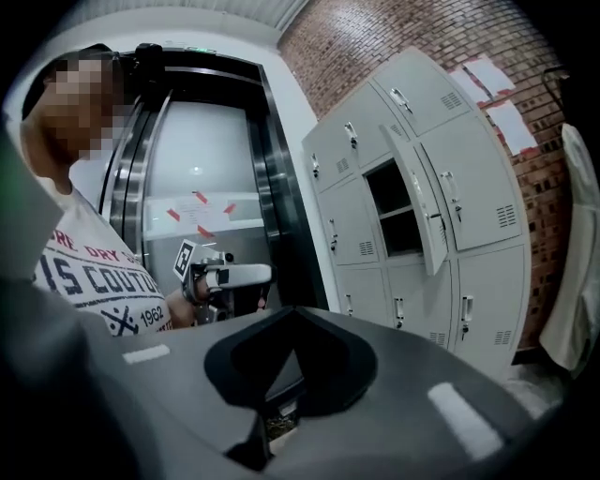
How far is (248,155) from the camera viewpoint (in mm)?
948

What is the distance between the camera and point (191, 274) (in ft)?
0.593

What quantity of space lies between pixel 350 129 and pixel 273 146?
52.2cm

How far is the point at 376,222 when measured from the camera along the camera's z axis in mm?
599

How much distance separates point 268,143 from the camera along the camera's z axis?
0.920m

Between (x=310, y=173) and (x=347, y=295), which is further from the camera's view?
(x=310, y=173)

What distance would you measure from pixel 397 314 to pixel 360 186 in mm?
639

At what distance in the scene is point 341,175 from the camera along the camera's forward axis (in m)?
0.710

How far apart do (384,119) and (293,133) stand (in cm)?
73.9

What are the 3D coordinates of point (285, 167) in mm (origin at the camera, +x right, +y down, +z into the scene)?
(-89, -432, 806)

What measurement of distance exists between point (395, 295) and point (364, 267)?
0.656 ft

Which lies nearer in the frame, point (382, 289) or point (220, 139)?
point (382, 289)

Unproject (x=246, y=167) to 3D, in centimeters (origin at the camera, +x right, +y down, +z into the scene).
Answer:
(-38.6, -50.7, 91.6)

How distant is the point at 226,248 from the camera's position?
0.740 metres

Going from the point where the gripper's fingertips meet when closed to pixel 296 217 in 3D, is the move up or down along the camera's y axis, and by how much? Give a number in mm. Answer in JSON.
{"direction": "up", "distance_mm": 165}

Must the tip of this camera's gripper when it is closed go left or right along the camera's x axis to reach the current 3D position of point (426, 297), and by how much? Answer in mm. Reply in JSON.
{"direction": "right", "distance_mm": 520}

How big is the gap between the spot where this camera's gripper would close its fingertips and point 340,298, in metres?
0.816

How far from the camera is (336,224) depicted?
2.589 feet

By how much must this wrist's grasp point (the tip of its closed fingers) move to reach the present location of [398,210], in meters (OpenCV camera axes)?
(0.436, -0.174, 0.431)

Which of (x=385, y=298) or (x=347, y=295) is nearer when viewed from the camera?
(x=385, y=298)

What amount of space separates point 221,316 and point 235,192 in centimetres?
82.6

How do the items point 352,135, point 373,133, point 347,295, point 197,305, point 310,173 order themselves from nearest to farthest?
point 197,305
point 373,133
point 352,135
point 347,295
point 310,173

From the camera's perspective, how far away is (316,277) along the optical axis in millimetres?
758

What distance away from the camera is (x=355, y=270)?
714 mm

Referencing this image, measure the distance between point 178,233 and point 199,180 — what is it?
0.347 meters

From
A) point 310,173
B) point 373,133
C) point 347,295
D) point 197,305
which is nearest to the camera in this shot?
point 197,305

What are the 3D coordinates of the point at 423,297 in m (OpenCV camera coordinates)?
(0.506, 0.244, 0.448)
